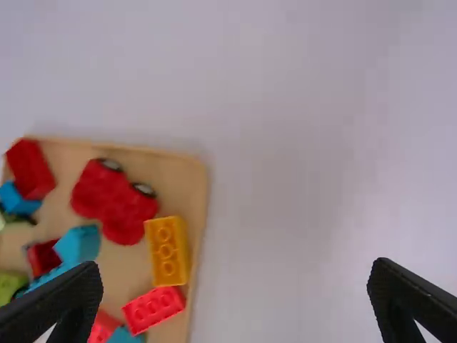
1. Quick one: tapping the red brick @ [153, 308] to move it nearer the red block @ [31, 168]. left or right side, as seen in the image?
right
2. If this photo were flipped top-to-bottom, which side of the yellow block @ [168, 250] would the teal block @ [80, 243] be on: right or left?
left
3. If the arm carries something sideways from the red brick @ [153, 308] to the red block @ [31, 168], which direction does it move across the picture, right or left?
left
4. If we keep only the pixel columns to the left of the yellow block @ [168, 250]'s center, is the blue block @ [16, 199]'s center kept?
yes
